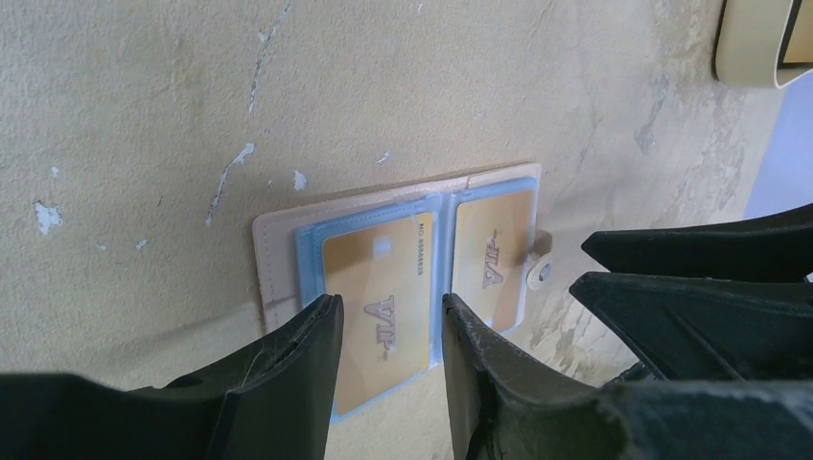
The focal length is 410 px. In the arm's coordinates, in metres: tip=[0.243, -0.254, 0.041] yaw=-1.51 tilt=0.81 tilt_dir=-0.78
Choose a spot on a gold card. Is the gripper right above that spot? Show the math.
Gold card: pixel (380, 256)
Going straight down, the gripper lands at: (354, 278)
Gap right in the picture ~ 0.012 m
Gap up in the picture ~ 0.007 m
Picture right, in the arm's axes = (cos(yaw), sin(yaw)) = (cos(-1.51), sin(-1.51)) = (0.061, -0.998)
Picture up, in the arm's axes = (-sin(yaw), cos(yaw)) = (0.998, 0.061)
Move = gap right * picture right + gap up * picture up = 0.012 * (0.061, -0.998) + 0.007 * (0.998, 0.061) = (0.008, -0.012) m
Target = tip + move = (0.243, -0.254) + (0.008, -0.012) = (0.251, -0.266) m
Length of the move = sqrt(0.008**2 + (-0.012)**2) = 0.014 m
Lined up (within 0.02 m)? 0.014 < 0.02, so yes
